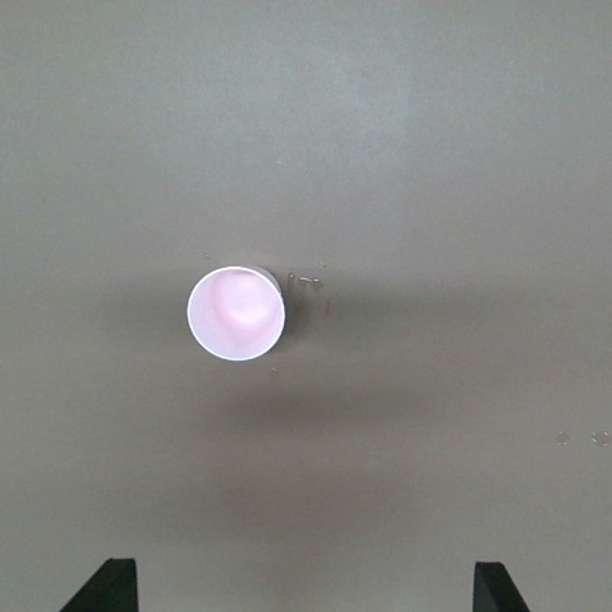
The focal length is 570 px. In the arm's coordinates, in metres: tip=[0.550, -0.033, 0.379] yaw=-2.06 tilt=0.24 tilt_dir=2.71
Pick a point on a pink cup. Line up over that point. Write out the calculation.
Pink cup: at (237, 305)
Going straight down, the gripper lands at: (325, 294)
Offset right in the image: about -0.081 m
Offset up in the image: about -0.006 m
Image right, in the arm's axes = (cos(yaw), sin(yaw)) = (cos(-2.06), sin(-2.06)) = (-0.470, -0.883)
Image up, in the arm's axes = (-sin(yaw), cos(yaw)) = (0.883, -0.470)
Move = offset right * image right + offset up * image up = -0.081 * (-0.470, -0.883) + (-0.006) * (0.883, -0.470) = (0.033, 0.074) m
New position = tip + move = (0.550, -0.033) + (0.033, 0.074) = (0.583, 0.041) m
Length of the move = sqrt(0.033^2 + 0.074^2) = 0.081 m
Already lined up (within 0.02 m)? 0.081 >= 0.02, so no
